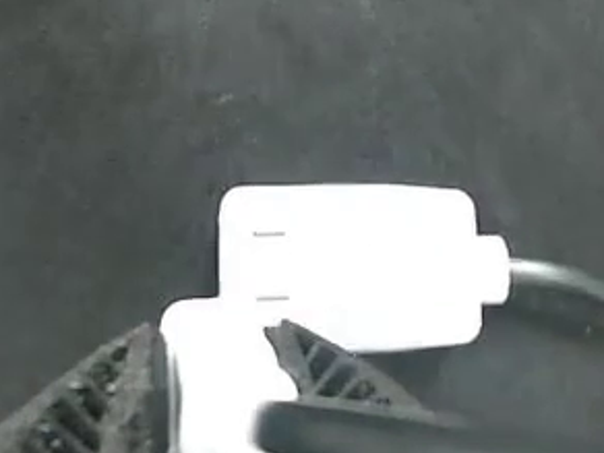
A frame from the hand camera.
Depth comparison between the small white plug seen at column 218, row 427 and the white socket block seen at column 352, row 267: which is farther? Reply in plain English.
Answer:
The white socket block, I'd say.
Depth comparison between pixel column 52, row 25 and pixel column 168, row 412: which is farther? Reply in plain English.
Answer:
Pixel column 52, row 25, I'd say.
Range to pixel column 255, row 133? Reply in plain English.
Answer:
193 millimeters from the camera.
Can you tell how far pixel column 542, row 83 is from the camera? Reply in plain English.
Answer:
203 millimeters or so.
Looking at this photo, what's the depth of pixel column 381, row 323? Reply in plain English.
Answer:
I'd say 175 millimeters.
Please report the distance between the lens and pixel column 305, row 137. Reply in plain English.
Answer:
I'd estimate 194 millimeters.
